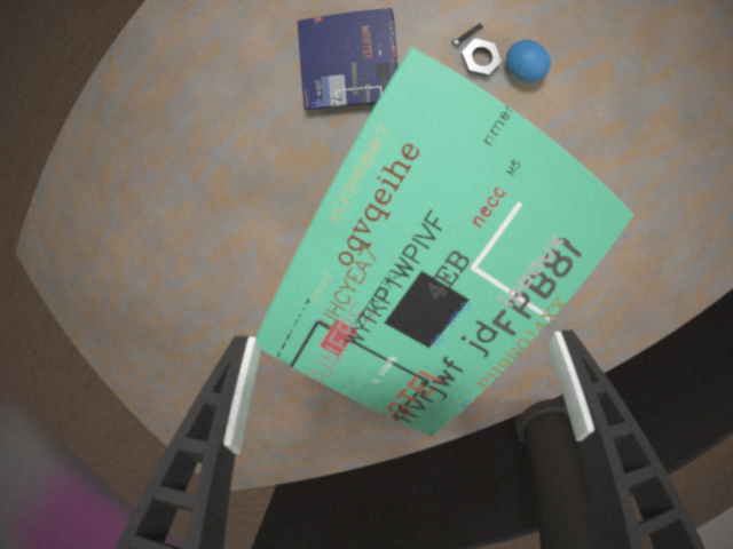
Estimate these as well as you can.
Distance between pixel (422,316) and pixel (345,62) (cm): 26.1cm
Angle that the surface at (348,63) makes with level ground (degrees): 0 degrees
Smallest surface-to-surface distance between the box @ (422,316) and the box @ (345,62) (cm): 1.3cm
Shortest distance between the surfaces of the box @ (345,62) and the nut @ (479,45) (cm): 6.2cm
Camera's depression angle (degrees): 64 degrees
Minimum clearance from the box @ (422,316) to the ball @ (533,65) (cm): 6.8cm
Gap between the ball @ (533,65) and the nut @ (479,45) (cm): 0.5cm
